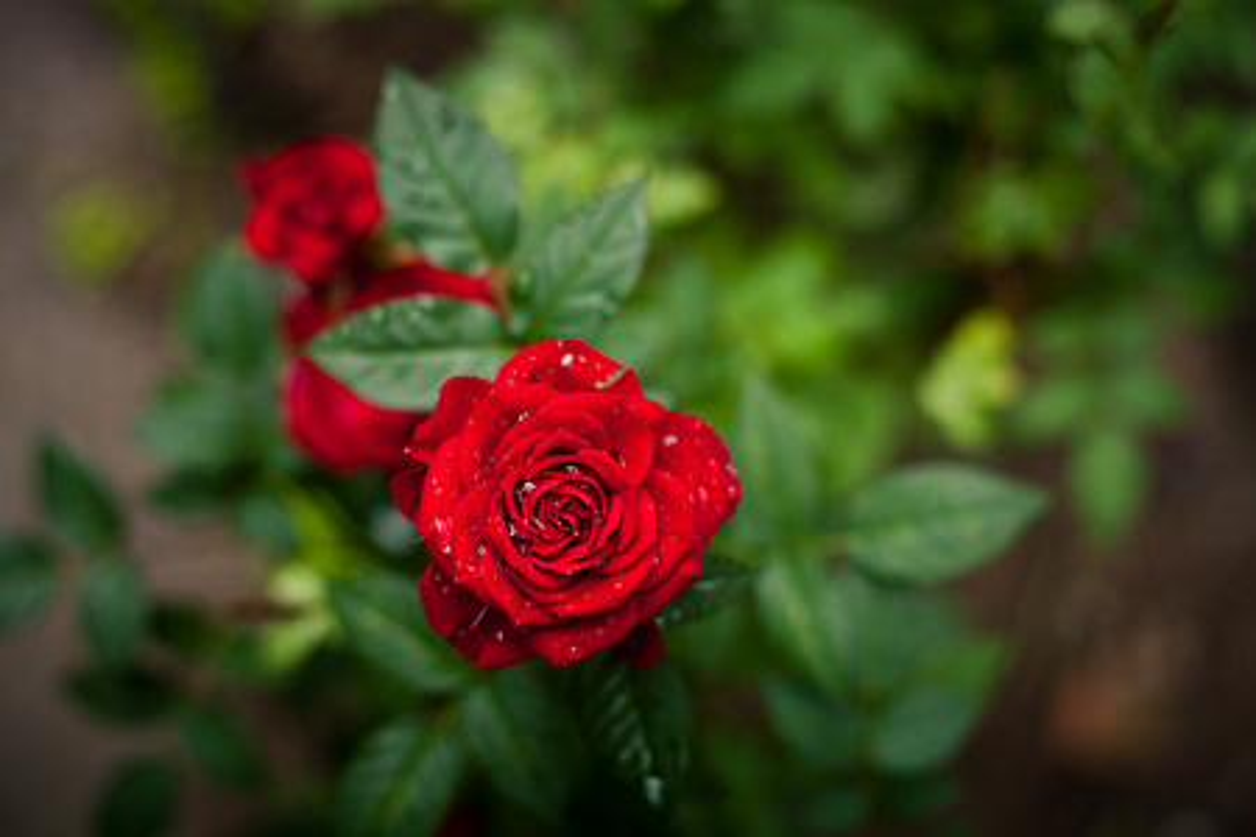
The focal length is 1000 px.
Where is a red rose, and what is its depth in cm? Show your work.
Position in the image: (559, 509)
Endpoints: (428, 617), (679, 414)
Apparent size = √((679 − 428)² + (617 − 414)²) = 323 px
True size ≈ 4.7 cm
Depth = focal length × true size ÷ apparent size = 1000 × 4.7 ÷ 323 = 14.6 cm
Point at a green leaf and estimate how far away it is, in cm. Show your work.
Position in the image: (936, 520)
Endpoints: (849, 537), (1045, 500)
Apparent size = √((1045 − 849)² + (537 − 500)²) = 199 px
True size ≈ 4.3 cm
Depth = focal length × true size ÷ apparent size = 1000 × 4.3 ÷ 199 = 21.6 cm
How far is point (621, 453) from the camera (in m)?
0.148
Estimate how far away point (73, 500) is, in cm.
26.4
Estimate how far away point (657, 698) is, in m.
0.169
